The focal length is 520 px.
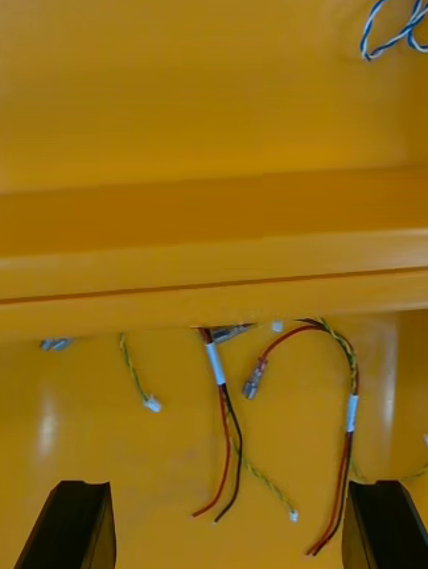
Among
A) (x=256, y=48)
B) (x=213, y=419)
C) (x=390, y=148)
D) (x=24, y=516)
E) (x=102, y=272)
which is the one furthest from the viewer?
(x=24, y=516)

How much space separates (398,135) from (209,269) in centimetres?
11.0

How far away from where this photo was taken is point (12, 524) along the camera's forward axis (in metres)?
0.31

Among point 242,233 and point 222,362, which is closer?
point 242,233

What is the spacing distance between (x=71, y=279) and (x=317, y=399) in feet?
0.52

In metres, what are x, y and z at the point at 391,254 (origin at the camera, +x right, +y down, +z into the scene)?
(0.061, -0.010, 0.176)

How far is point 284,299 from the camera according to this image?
0.18 metres

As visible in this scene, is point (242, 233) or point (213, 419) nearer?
point (242, 233)

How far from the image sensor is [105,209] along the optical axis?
204 mm

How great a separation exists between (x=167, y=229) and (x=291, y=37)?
0.09m

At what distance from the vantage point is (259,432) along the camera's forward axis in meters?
0.29

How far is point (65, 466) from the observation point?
11.39 inches

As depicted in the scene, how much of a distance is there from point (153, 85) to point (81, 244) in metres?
0.08

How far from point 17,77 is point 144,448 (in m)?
0.19

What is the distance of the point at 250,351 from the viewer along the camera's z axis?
26.4 centimetres

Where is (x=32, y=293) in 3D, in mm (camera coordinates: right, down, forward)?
(-60, 3, 175)

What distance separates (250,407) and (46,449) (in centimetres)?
11.0

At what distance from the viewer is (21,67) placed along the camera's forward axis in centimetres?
20.0

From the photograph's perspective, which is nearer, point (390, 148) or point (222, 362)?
point (390, 148)

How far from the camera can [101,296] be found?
0.18 meters

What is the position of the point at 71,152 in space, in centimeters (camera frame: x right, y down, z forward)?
(-5.9, -5.5, 21.6)

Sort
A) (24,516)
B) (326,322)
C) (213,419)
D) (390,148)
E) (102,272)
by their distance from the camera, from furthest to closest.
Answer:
(24,516) > (213,419) > (326,322) > (390,148) > (102,272)

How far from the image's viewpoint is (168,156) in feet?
0.72
